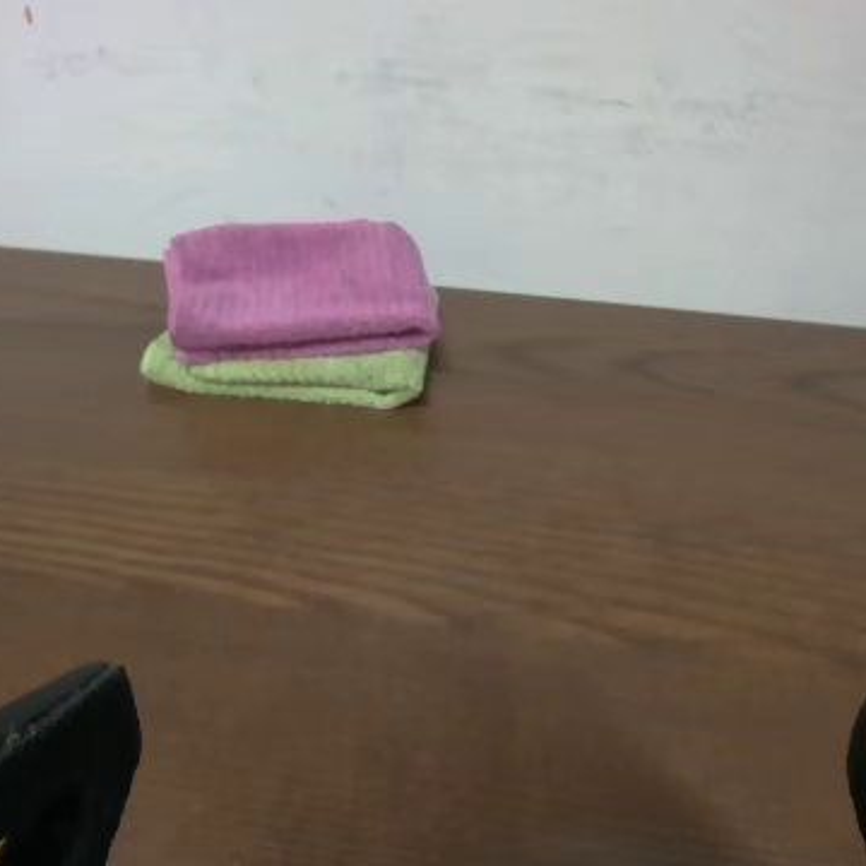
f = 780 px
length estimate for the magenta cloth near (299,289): 153 mm
